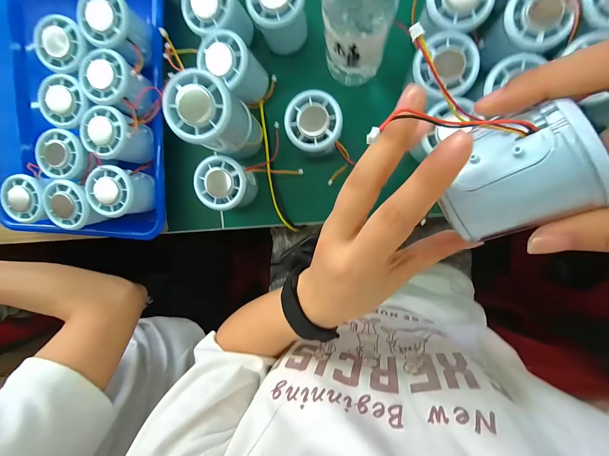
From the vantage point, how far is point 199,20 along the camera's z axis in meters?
0.262

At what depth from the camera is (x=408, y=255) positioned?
0.173 meters

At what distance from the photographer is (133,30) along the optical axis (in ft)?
0.907

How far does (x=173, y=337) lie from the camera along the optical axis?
495 mm

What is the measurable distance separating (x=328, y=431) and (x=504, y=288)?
101.1 centimetres

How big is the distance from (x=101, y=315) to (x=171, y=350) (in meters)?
0.209

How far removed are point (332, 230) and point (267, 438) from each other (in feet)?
0.576

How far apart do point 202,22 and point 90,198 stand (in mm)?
223

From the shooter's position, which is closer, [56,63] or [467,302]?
[56,63]

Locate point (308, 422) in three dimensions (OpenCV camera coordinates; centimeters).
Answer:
(0.4, 15.8, 21.0)

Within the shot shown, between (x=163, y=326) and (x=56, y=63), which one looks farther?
(x=163, y=326)

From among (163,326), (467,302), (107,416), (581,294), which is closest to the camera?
(107,416)

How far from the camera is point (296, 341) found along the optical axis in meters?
0.309

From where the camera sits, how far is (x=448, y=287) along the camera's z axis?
1.361 feet

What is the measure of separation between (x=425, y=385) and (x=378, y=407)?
0.158 feet

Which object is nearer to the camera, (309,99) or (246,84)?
(309,99)

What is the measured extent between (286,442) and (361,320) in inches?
6.92

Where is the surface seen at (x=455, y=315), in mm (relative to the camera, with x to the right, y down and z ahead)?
(221, 128, 377)

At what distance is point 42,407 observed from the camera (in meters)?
0.224

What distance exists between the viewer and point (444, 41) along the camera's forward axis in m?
0.238

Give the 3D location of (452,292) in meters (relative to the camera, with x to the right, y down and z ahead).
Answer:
(0.238, 0.104, 0.414)

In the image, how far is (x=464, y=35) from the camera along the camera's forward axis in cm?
23.4

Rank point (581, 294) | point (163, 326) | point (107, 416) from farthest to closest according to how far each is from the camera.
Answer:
point (581, 294), point (163, 326), point (107, 416)
